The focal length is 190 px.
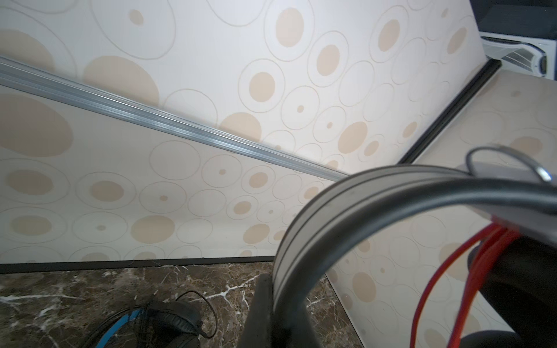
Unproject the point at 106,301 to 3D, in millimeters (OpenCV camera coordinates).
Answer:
(-396, 277, 453)

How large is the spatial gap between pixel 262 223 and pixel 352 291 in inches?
20.35

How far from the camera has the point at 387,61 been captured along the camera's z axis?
489mm

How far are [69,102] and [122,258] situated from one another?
42.8 cm

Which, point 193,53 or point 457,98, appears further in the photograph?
point 457,98

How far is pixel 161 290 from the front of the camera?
0.524 m

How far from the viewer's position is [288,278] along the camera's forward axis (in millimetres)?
64

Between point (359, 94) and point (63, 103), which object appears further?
point (359, 94)

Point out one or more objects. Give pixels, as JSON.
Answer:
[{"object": "white headset", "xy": [331, 204]}]

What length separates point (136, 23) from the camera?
0.293 m

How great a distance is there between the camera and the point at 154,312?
43.3 centimetres

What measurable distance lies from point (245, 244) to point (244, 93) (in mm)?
525

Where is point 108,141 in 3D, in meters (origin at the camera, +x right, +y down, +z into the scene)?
(-0.322, -0.059, 0.374)

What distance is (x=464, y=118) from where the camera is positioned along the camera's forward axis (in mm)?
666

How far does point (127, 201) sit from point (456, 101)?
3.412 ft

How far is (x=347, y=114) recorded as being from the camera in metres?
0.545

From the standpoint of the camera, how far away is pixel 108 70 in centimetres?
31.3

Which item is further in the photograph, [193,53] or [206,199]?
[206,199]
